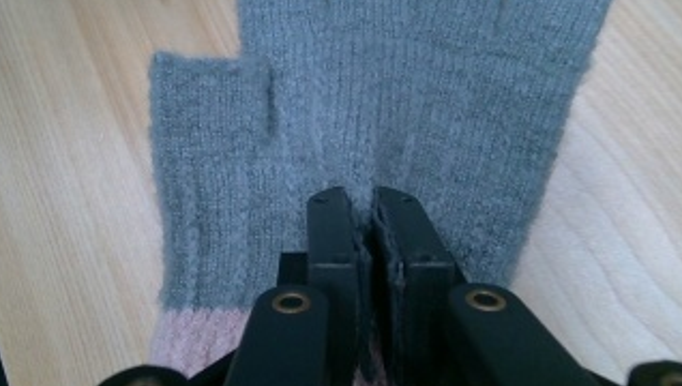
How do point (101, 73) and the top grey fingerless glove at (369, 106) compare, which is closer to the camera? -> It's the top grey fingerless glove at (369, 106).
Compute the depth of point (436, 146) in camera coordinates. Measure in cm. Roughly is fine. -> Point (436, 146) sits about 11cm away.
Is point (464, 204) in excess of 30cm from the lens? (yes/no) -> no
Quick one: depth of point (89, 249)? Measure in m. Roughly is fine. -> 0.19m from the camera.
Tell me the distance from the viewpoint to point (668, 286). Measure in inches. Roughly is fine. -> 7in from the camera.
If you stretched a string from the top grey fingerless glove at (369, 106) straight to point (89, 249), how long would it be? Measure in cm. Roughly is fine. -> It comes to 14cm.
